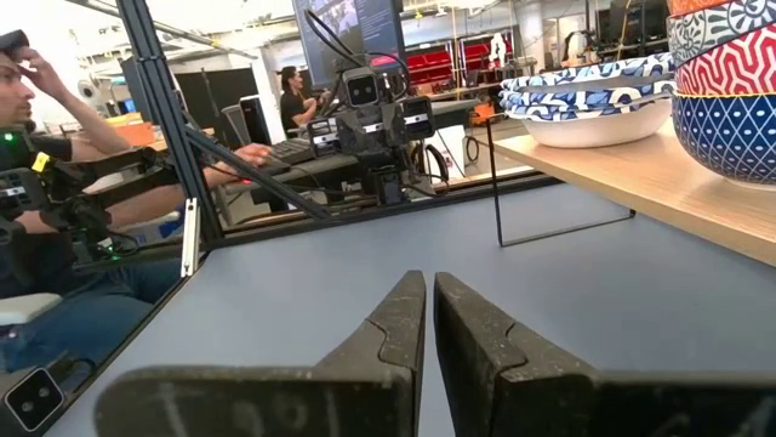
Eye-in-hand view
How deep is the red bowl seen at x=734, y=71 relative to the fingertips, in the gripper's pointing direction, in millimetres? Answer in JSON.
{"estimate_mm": 138}
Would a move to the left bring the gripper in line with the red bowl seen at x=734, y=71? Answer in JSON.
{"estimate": false}
